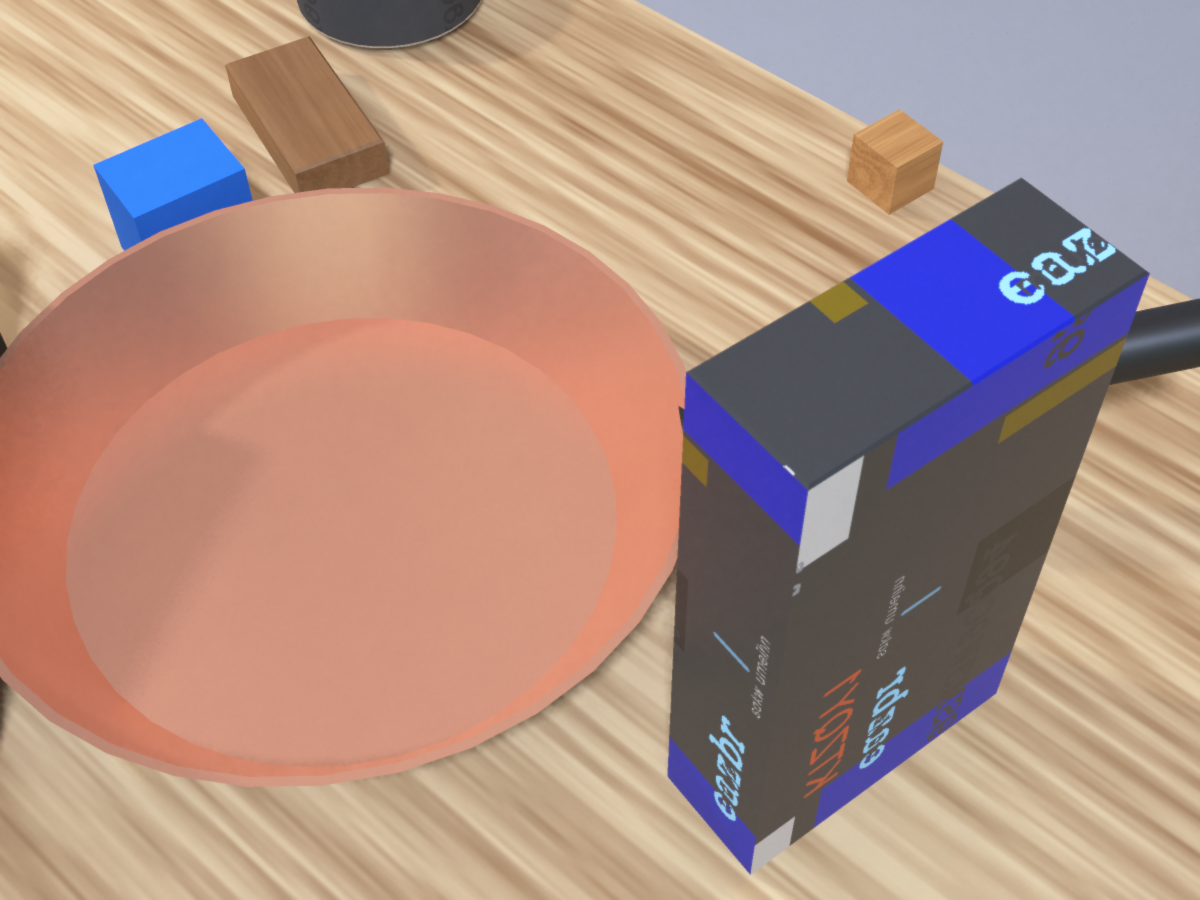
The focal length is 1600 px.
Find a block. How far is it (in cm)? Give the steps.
Position in the image: (307, 118)
Edges: (265, 145), (349, 92)
Span in pixels = sqrt((349 - 265)^2 + (145 - 92)^2) = 99 px
Physical span: about 4.2 cm
Depth = focal length * physical span / span in pixels = 1600 * 4.2 / 99 = 67.9 cm
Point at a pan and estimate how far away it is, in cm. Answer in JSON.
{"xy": [344, 484], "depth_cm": 55.4}
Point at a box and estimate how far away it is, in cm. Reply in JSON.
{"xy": [879, 508], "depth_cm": 34.8}
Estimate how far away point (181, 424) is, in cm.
57.1
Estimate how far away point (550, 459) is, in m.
0.559
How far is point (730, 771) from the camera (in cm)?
43.8
